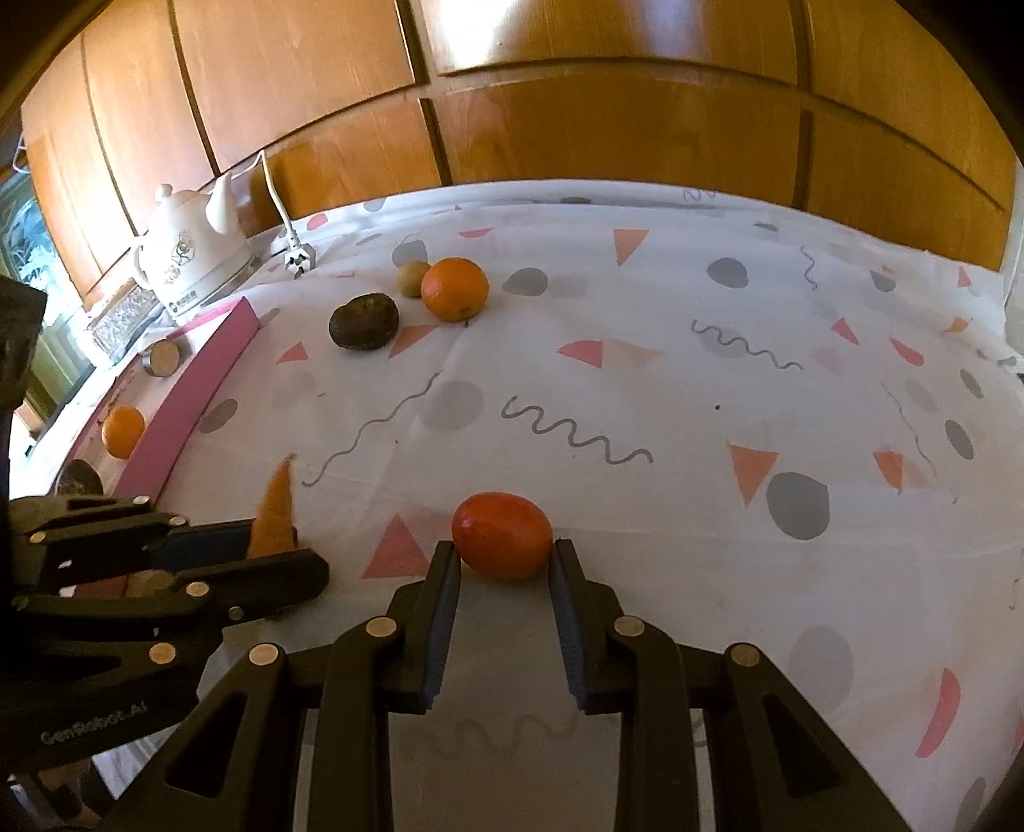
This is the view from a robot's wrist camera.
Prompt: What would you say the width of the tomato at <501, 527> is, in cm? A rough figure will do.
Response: 3 centimetres

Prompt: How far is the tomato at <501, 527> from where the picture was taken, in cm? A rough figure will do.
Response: 11 centimetres

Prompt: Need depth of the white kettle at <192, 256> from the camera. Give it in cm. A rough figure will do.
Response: 32 centimetres

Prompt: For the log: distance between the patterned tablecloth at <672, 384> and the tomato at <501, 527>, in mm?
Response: 111 millimetres

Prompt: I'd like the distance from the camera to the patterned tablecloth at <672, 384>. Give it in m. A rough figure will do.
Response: 0.17 metres

